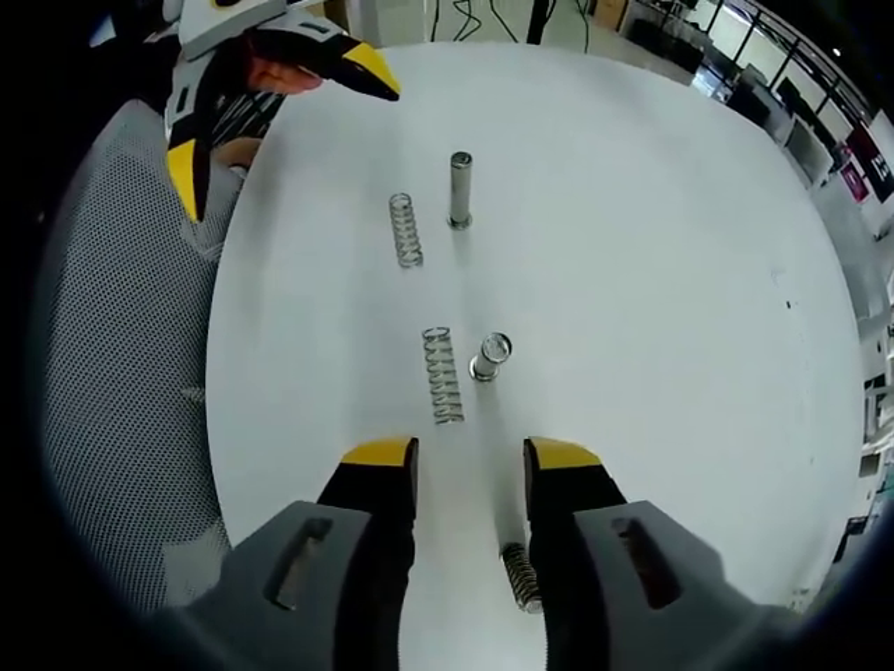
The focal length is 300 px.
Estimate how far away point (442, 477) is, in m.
0.145
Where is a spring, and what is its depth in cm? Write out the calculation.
Location: (436, 338)
Edges: (434, 327), (449, 421)
Size in pixels = sqrt((449 - 434)^2 + (421 - 327)^2) = 95 px
True size: about 5.5 cm
Depth = focal length * true size / size in pixels = 300 * 5.5 / 95 = 17.4 cm
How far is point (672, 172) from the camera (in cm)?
25.8
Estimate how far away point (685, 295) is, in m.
0.196
